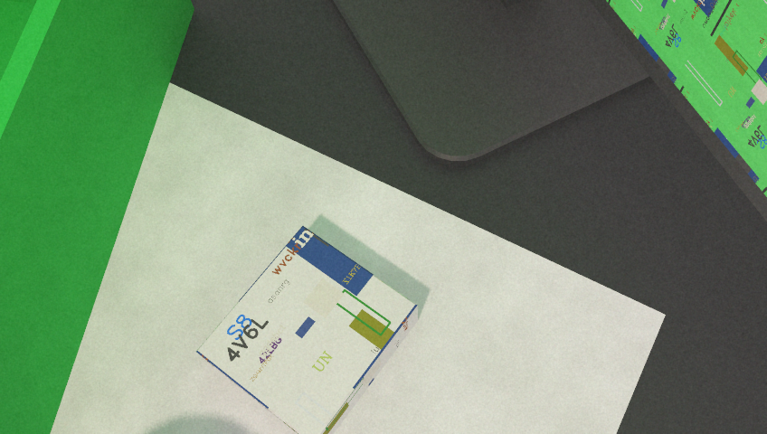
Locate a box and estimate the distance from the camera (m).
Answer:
(310,334), 0.356 m

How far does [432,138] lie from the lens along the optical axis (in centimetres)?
42.0

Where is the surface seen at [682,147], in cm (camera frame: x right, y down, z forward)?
(17.0, -3.9, 42.0)

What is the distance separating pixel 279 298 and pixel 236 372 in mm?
41

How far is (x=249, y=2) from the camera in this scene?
1.578 ft

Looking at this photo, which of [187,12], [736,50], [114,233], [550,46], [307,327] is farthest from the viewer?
[187,12]

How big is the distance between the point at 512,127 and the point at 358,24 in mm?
117

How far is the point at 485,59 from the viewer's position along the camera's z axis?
440mm

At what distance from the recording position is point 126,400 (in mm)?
376

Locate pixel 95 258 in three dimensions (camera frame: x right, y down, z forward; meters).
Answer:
(-0.154, 0.022, 0.394)

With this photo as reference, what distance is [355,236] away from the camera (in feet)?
1.337

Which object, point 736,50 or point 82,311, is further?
point 82,311

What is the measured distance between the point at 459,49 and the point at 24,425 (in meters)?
0.308

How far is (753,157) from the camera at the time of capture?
0.928 feet

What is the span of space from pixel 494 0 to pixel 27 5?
11.95 inches

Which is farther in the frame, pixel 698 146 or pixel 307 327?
pixel 698 146

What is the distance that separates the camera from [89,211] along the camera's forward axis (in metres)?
0.381

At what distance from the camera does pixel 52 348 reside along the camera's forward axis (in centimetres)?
36.3
